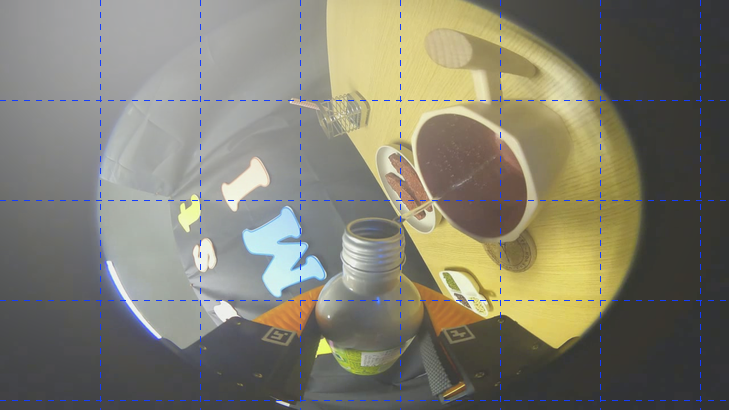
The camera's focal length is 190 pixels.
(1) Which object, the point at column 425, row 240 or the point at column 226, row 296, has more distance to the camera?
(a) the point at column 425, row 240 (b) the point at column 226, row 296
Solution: (b)
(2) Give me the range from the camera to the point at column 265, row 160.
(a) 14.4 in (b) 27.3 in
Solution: (b)
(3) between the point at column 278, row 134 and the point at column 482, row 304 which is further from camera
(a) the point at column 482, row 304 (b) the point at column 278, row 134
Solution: (b)
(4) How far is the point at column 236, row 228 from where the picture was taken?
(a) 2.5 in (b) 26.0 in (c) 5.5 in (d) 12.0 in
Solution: (b)
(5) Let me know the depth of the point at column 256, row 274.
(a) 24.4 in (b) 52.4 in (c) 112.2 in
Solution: (a)
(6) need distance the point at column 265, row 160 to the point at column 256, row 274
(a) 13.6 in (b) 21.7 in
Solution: (b)
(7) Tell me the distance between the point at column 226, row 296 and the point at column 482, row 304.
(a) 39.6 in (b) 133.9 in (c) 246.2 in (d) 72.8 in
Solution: (a)
